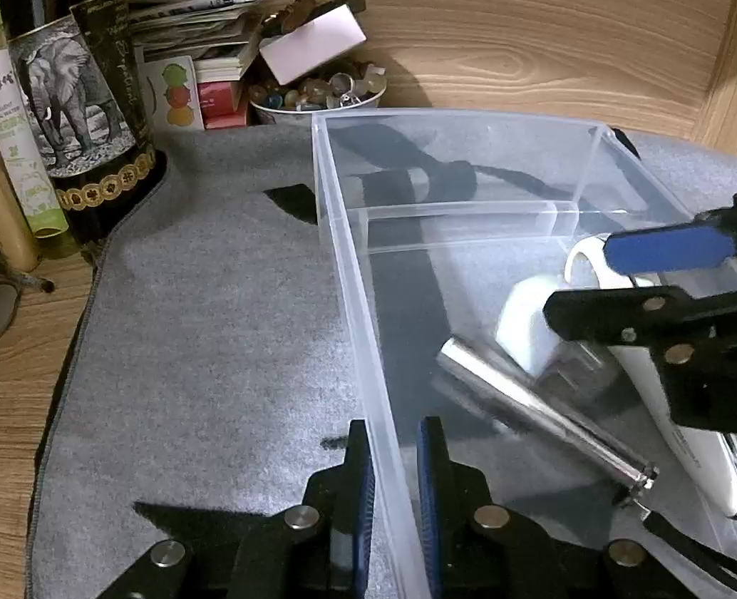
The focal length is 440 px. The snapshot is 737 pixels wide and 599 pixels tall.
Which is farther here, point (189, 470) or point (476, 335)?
point (476, 335)

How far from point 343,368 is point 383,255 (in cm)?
7.5

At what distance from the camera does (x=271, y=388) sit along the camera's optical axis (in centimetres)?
18.1

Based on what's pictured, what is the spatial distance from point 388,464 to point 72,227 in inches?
9.63

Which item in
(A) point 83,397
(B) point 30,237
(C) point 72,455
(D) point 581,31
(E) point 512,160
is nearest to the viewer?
(C) point 72,455

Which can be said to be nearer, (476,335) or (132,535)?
(132,535)

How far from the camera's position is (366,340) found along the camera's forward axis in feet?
0.351

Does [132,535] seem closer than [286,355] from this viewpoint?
Yes

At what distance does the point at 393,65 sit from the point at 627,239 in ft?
0.983

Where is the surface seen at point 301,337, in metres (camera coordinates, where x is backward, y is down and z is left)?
(-0.200, 0.017, 0.031)

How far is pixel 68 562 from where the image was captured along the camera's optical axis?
12.1 cm

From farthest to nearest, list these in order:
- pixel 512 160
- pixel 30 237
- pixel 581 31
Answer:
pixel 581 31 → pixel 30 237 → pixel 512 160

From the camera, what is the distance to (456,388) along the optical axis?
0.596 ft

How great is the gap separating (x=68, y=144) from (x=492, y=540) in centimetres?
24.8

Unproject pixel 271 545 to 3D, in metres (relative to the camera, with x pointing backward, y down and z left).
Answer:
(-0.067, 0.043, 0.018)

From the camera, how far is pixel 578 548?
0.066 metres

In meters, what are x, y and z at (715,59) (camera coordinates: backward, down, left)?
(-0.347, -0.304, -0.414)

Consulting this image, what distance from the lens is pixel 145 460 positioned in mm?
155

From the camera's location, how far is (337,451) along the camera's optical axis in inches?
6.39

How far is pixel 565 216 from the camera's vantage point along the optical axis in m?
0.249

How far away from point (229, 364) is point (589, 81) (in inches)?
17.57

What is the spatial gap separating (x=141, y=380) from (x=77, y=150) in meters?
0.126

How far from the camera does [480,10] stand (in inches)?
13.08
